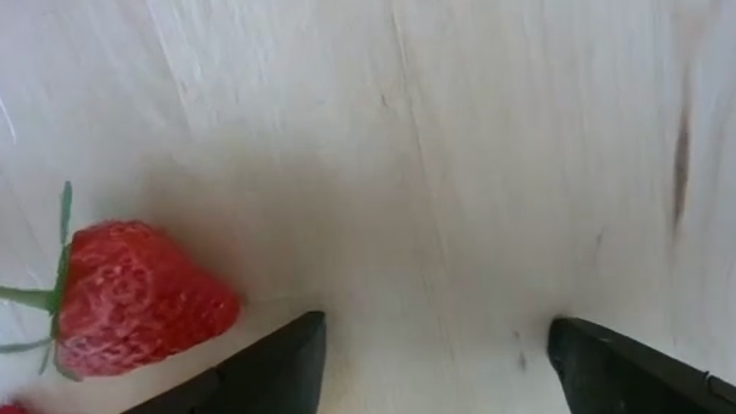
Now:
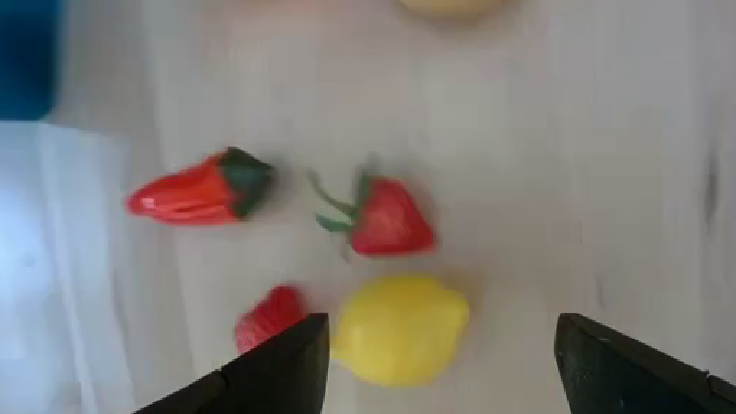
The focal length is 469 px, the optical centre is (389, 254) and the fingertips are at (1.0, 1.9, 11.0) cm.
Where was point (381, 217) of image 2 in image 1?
[107, 307]
